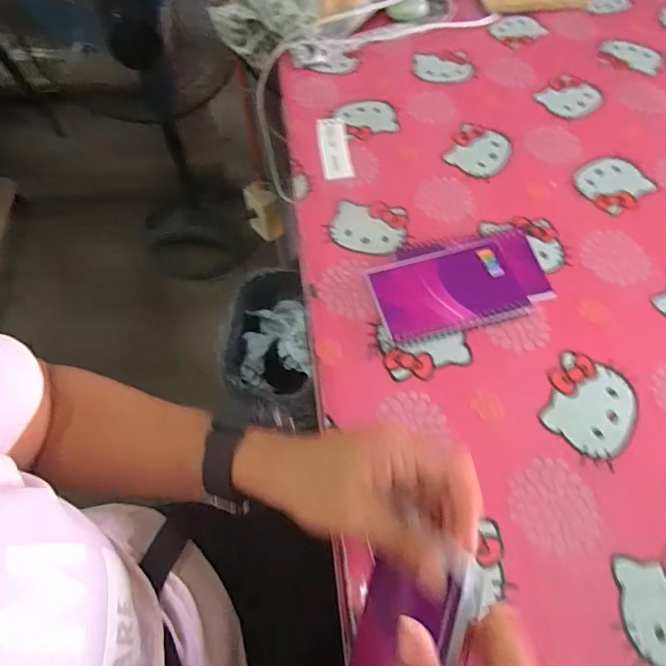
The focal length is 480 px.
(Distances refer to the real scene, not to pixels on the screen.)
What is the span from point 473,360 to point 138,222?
4.824 ft

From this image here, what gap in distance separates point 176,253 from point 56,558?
5.104 feet

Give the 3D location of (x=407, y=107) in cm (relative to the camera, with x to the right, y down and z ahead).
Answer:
(9.4, -28.4, 60.7)

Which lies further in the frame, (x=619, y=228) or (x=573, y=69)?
(x=573, y=69)

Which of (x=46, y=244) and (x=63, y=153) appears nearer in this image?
(x=46, y=244)

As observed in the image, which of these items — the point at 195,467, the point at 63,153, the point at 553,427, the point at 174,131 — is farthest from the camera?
the point at 63,153

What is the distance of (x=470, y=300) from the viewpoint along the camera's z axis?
0.437 m

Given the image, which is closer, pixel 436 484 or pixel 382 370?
pixel 436 484

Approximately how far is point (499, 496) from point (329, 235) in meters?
0.293

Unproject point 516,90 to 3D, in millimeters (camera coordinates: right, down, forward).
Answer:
(234, -309, 613)

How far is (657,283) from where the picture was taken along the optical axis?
0.451m

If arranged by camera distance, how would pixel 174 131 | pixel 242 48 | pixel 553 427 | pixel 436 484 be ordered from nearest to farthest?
pixel 436 484, pixel 553 427, pixel 242 48, pixel 174 131

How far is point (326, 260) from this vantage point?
1.578 feet

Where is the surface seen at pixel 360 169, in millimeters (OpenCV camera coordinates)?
(31, -187, 549)

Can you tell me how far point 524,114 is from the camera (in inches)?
23.11

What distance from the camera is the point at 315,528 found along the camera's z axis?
0.826ft

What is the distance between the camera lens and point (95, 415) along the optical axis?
0.324 m

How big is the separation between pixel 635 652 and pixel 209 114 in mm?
1606

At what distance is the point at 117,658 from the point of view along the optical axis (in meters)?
0.218

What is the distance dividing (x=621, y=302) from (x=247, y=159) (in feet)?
4.530

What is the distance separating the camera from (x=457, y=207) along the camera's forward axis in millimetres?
512

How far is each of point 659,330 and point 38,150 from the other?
2114 millimetres

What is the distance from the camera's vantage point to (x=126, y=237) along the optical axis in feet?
5.359
